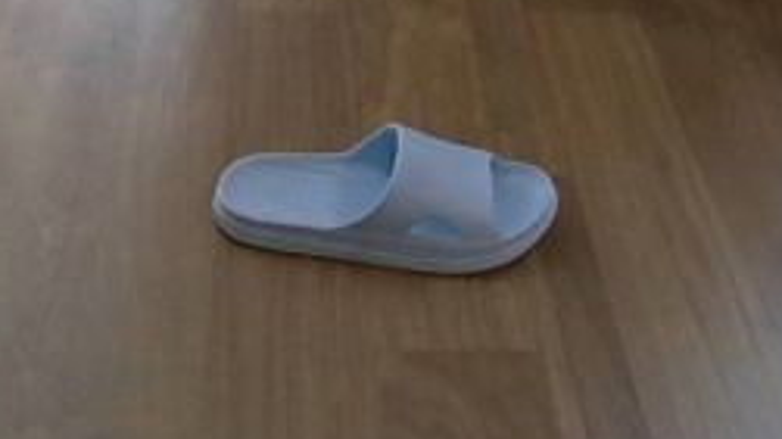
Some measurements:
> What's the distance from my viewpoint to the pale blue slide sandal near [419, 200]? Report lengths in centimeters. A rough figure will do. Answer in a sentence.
The z-distance from the camera to the pale blue slide sandal near [419, 200] is 82 centimeters.
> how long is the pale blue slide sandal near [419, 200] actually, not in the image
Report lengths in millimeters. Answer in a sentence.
The actual length of the pale blue slide sandal near [419, 200] is close to 226 millimeters.
